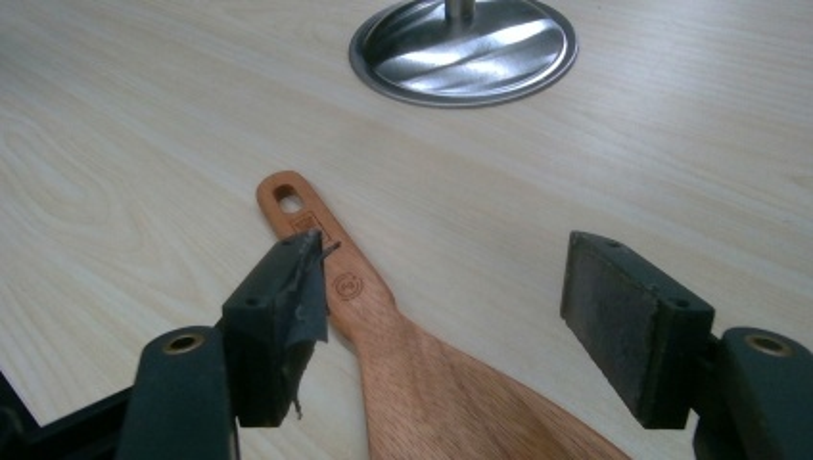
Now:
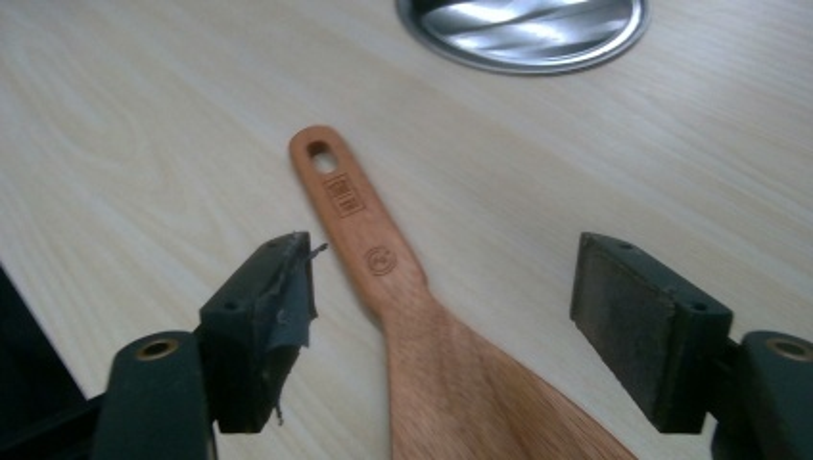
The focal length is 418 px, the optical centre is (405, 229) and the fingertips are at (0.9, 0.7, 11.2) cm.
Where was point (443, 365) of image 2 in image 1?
[416, 377]
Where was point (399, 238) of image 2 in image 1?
[365, 263]
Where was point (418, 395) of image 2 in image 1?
[394, 409]
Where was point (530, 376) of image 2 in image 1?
[501, 377]
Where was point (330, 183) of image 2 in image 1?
[297, 220]
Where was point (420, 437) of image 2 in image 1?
[399, 450]
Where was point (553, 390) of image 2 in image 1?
[524, 388]
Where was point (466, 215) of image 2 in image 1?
[429, 236]
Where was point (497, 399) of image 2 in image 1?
[471, 404]
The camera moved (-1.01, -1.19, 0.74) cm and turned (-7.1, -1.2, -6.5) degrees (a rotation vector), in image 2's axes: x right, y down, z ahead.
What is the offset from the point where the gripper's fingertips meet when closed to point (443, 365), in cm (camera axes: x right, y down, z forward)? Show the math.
Same point in image 1: (416, 377)
Lens distortion: small
Without the rotation = (416, 377) rotated by (7.1, 1.2, 6.5) degrees = (411, 322)
Disparity in y = 322 - 365 = -43 px
Pixels from centre = 322 - 229 = 93 px
Depth = (focal length × move down - pixels from centre × move ahead) / disparity = (418 × (-1.19) - 93 × 0.74) / (-43) = (-497.42 - 68.82) / (-43) = -566.24 / (-43) = 13.2 cm
Right of the camera = (x - centre x) × depth / focal length = (443 - 405) × 13.2 / 418 = 1.2 cm
Down from the camera = (y - centre y) × depth / focal length = (365 - 229) × 13.2 / 418 = 4.3 cm
Offset = (right, down, depth) - fingertips = (1.2, 4.3, 13.2) - (0.9, 0.7, 11.2) = (0.3, 3.6, 2.0) cm
Between the fingers? no
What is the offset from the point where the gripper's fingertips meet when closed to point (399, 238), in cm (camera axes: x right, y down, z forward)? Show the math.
Same point in image 1: (365, 263)
Lens distortion: small
Without the rotation = (365, 263) rotated by (7.1, 1.2, 6.5) degrees = (373, 207)
Disparity in y = 207 - 238 = -31 px
Pixels from centre = 207 - 229 = -22 px
Depth = (focal length × move down - pixels from centre × move ahead) / disparity = (418 × (-1.19) - (-22) × 0.74) / (-31) = (-497.42 - (-16.28)) / (-31) = -481.14 / (-31) = 15.5 cm
Right of the camera = (x - centre x) × depth / focal length = (399 - 405) × 15.5 / 418 = -0.2 cm
Down from the camera = (y - centre y) × depth / focal length = (238 - 229) × 15.5 / 418 = 0.3 cm
Offset = (right, down, depth) - fingertips = (-0.2, 0.3, 15.5) - (0.9, 0.7, 11.2) = (-1.1, -0.4, 4.3) cm
Between the fingers? no
